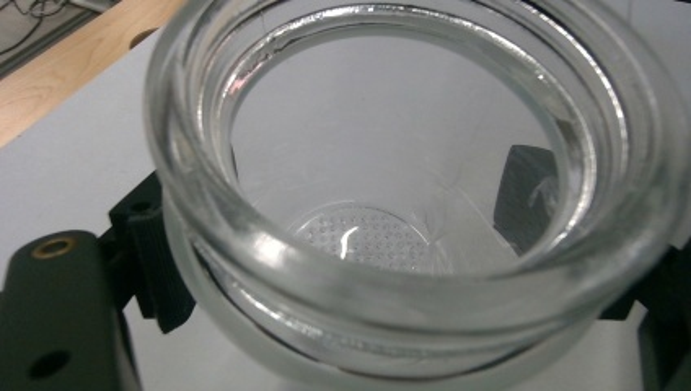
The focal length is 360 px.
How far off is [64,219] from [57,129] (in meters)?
0.082

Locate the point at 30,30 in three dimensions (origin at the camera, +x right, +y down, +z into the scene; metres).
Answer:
(-0.974, -0.512, 1.087)

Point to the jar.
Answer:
[408, 202]

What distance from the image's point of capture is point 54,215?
8.45 inches

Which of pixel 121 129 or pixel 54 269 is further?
pixel 121 129

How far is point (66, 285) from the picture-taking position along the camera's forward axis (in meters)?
0.060

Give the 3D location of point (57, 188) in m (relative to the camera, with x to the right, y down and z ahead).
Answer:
(-0.185, -0.005, 0.226)

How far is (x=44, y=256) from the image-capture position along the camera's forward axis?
0.067 metres

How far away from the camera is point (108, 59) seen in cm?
32.4

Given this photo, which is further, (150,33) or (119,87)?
(150,33)

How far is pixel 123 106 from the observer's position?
266 mm

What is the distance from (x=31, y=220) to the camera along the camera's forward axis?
0.213m

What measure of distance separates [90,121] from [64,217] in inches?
3.23

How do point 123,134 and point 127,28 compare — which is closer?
point 123,134

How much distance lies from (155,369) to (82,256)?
132mm

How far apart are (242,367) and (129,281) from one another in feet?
0.373

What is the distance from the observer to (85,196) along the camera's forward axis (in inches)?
8.77

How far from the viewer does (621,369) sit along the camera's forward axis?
158 mm
